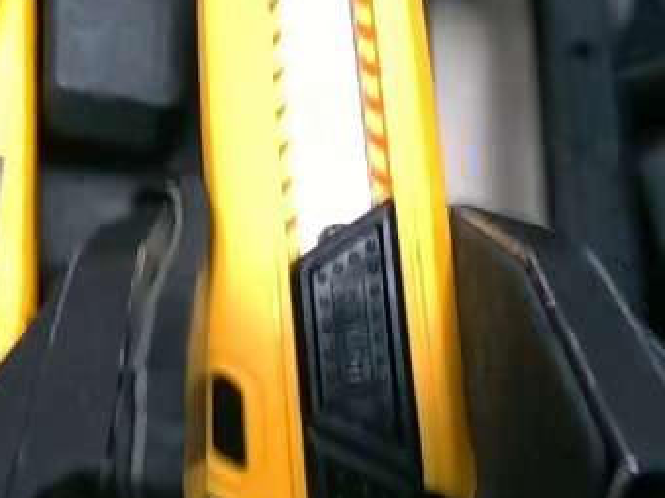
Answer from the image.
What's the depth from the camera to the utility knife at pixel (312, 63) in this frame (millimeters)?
102 millimeters
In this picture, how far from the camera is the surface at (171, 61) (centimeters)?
12.3 centimeters
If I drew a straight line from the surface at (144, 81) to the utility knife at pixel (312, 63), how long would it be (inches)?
1.3 inches
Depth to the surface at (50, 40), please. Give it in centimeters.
11.7 centimeters
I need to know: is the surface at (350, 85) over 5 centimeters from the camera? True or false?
true
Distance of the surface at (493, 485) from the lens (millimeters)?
79 millimeters
